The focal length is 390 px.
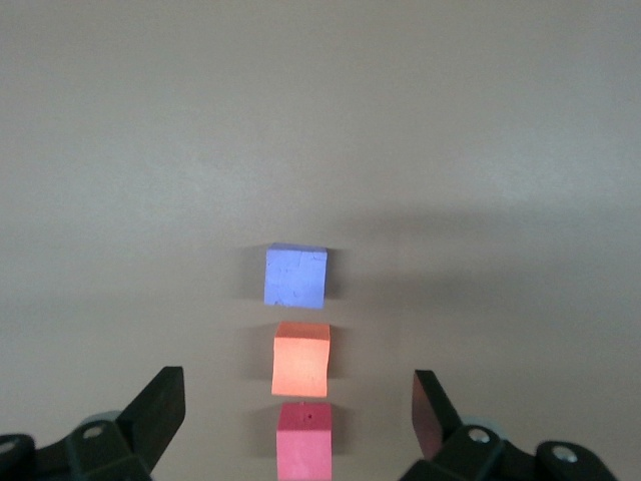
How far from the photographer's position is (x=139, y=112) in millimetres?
438

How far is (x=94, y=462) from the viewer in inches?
3.71

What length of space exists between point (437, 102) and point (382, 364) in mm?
314

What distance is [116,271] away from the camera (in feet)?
1.500

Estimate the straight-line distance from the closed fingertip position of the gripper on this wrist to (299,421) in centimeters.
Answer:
30.8

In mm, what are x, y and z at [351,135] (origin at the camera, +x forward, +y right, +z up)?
(443, 31, 124)

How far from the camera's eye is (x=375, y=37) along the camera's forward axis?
17.00 inches

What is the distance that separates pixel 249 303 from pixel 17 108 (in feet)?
1.128

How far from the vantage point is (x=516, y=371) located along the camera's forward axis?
47.2 centimetres

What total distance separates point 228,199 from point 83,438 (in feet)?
1.197

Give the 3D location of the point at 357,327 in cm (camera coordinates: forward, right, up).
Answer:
(46.7, 4.0, -9.9)

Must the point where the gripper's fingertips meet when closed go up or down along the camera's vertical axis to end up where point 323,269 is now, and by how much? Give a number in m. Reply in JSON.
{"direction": "up", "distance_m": 0.037}

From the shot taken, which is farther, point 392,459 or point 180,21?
point 392,459

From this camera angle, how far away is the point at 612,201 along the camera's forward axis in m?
0.452

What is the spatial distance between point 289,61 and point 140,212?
24.4 cm

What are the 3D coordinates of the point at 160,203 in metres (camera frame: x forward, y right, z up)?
(0.449, -0.189, 0.047)

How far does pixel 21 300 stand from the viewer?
460mm

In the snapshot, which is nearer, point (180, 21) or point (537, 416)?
point (180, 21)

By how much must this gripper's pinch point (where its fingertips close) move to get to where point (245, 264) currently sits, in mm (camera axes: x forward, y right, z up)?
(294, -81, 40)

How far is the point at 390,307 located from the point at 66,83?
1.480 feet

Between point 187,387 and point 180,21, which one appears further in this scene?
point 187,387

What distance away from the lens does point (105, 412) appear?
0.475m

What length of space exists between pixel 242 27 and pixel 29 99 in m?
0.255

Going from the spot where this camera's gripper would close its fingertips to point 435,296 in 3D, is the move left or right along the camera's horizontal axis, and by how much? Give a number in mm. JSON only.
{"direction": "right", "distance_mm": 143}

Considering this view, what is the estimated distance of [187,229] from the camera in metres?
0.453
